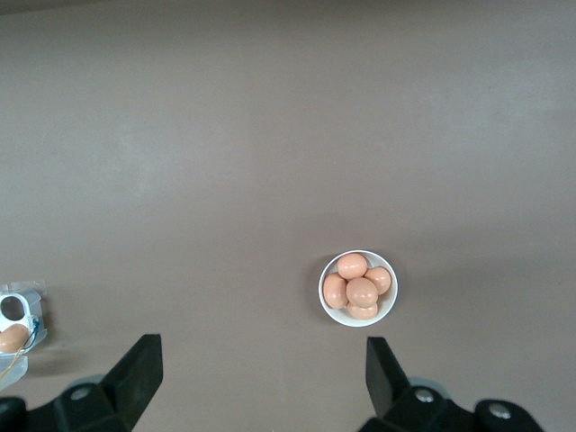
Question: The gripper tips — how far from the eggs @ (363, 291)? No need to be exact. Say it as you would aloud.
Answer: Three hundred fifty-four millimetres.

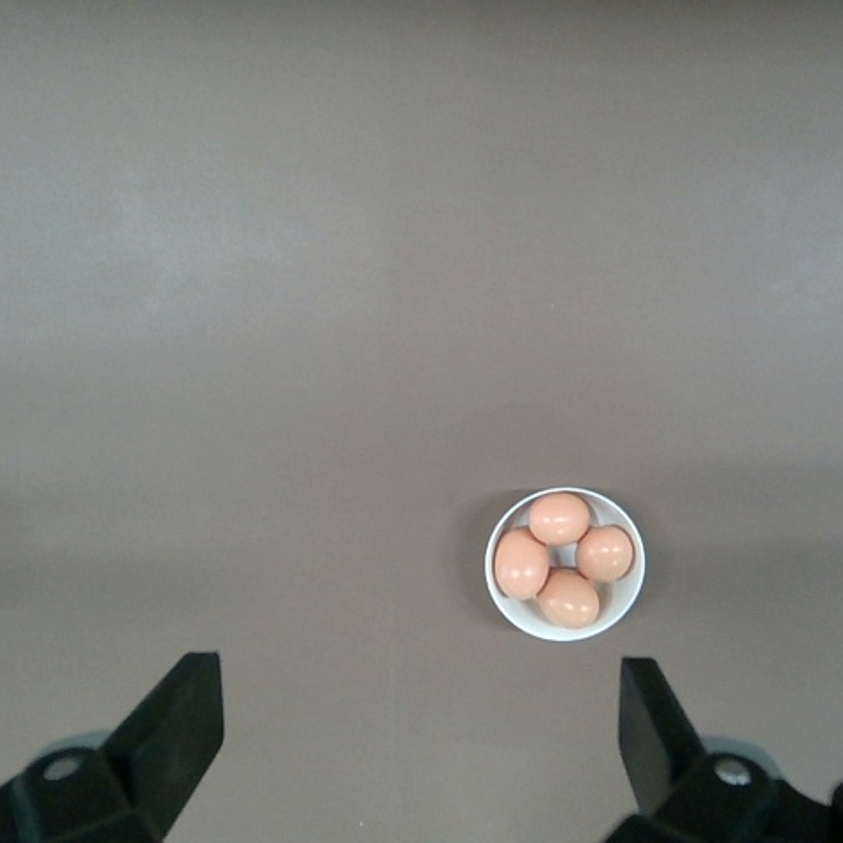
Question: The gripper tips — how far from the round white bowl @ (517, 612)? No need to be exact. Say it as you would aloud.
Answer: Three hundred sixty-four millimetres.

